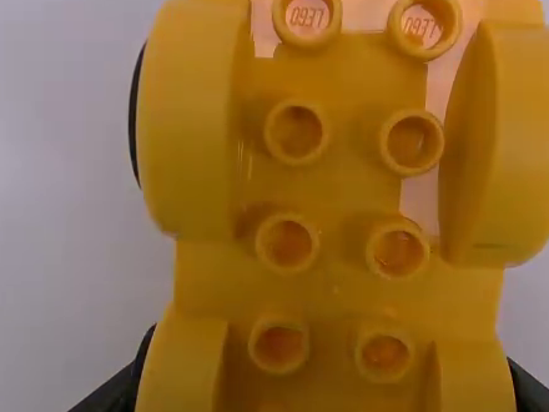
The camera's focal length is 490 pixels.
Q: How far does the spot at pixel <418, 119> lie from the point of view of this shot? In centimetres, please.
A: 6cm
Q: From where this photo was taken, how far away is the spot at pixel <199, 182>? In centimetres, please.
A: 6cm
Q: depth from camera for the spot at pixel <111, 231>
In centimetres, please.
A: 12cm
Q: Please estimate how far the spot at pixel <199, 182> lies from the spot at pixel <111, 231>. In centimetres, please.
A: 7cm
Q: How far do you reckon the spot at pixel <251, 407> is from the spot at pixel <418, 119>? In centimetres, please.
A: 5cm
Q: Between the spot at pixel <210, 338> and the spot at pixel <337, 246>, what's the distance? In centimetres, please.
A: 2cm
